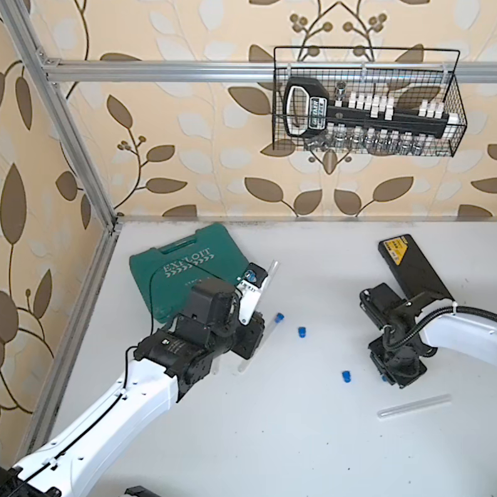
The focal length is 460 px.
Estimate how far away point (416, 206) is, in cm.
123.6
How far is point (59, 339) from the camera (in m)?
1.061
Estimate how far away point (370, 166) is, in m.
1.131
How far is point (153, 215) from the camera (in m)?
1.259
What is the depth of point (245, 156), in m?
1.115
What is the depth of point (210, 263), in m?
1.073
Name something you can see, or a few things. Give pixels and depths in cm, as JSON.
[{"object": "clear test tube", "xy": [445, 397], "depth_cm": 92.5}, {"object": "green plastic tool case", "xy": [167, 278], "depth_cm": 105.0}, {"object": "black flat tool case", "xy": [409, 268], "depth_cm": 110.0}]
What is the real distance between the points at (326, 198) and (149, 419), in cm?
80.8
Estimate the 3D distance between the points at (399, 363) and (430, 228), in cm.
51.6
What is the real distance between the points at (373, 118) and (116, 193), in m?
0.727
